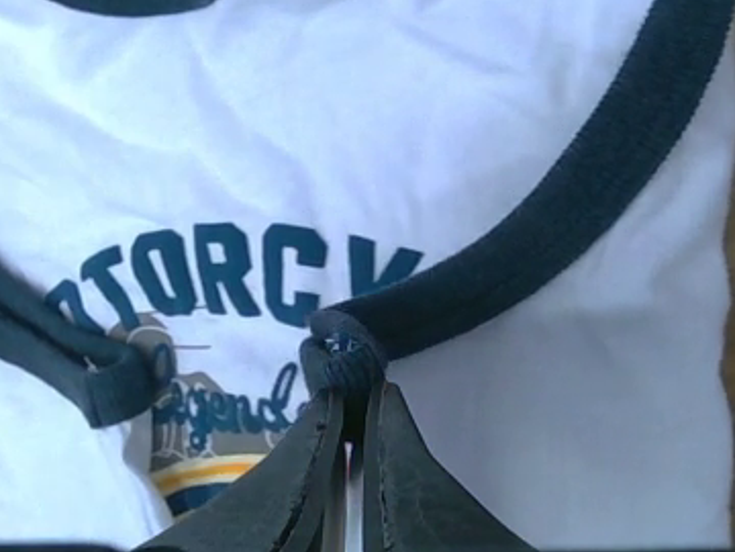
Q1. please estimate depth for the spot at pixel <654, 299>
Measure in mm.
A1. Around 166 mm

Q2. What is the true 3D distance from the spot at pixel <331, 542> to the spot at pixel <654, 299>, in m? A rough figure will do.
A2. Around 0.10 m

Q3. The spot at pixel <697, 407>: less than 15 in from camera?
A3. Yes

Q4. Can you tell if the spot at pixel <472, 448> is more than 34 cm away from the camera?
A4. No

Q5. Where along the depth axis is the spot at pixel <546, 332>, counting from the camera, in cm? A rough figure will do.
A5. Around 18 cm

